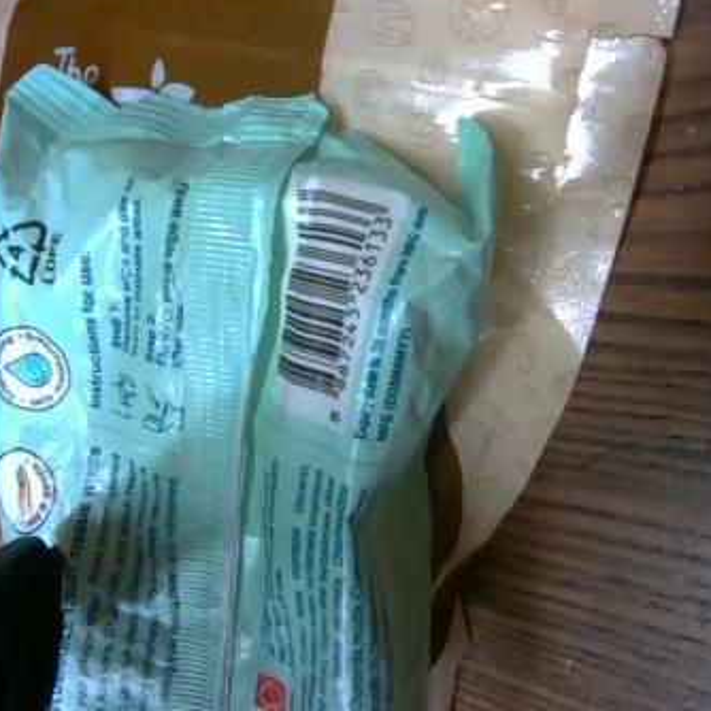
Operator check: the barcode at 333,294 left or right of TCP?
(A) left
(B) right
A
Give the lateral move that would center the gripper on the green packet at 237,371.
(A) 2.3 centimeters left
(B) 2.3 centimeters right
A
Forward gap along the tool axis between gripper tips and the green packet at 237,371? [centimetres]
0.6 centimeters.
